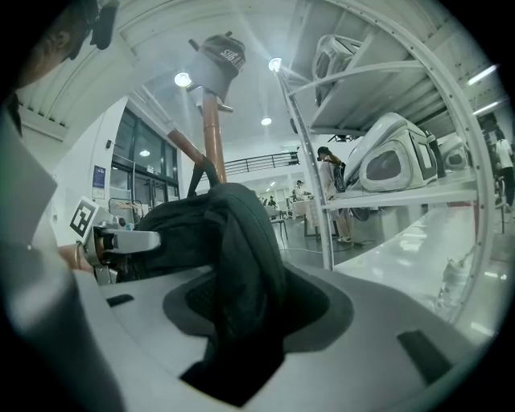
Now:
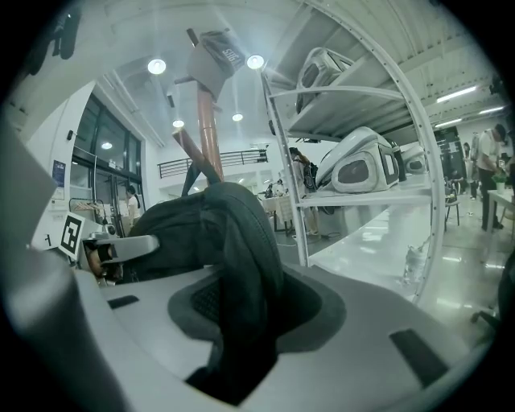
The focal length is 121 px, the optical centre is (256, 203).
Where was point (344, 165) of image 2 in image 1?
[372, 158]
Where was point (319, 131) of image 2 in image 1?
[346, 125]
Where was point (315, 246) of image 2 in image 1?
[347, 254]
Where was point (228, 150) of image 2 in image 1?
[259, 154]
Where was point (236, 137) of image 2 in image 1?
[265, 140]
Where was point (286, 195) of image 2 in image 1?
[314, 198]
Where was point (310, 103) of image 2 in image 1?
[328, 94]
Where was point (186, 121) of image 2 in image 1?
hidden
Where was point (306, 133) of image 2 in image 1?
[332, 129]
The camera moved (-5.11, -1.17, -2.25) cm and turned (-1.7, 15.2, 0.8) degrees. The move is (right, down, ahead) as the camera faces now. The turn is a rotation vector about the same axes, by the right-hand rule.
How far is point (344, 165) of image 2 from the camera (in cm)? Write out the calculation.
In image 1: (372, 158)
Lens distortion: too large to triangulate
Depth by eye ~ 38.4 cm
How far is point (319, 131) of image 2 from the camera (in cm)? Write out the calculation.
In image 1: (346, 125)
Lens distortion: too large to triangulate
Depth by eye ~ 68.4 cm
